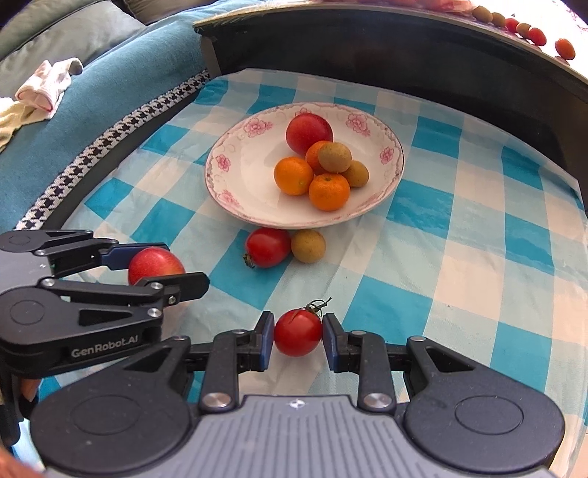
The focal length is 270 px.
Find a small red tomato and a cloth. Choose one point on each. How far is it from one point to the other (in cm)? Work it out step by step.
Small red tomato: pixel (266, 246), depth ≈ 19.9 cm
Cloth: pixel (474, 259), depth ≈ 19.0 cm
Gap across the image ≈ 16.8 cm
Depth gap = 19.9 - 19.0 = 0.9 cm
Distance = √(gap across the image² + depth gap²) = √(16.8² + 0.9²) = 16.8 cm
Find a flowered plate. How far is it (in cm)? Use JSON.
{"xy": [241, 161], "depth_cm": 27.2}
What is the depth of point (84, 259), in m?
0.148
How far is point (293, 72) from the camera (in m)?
0.320
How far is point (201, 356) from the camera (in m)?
0.086
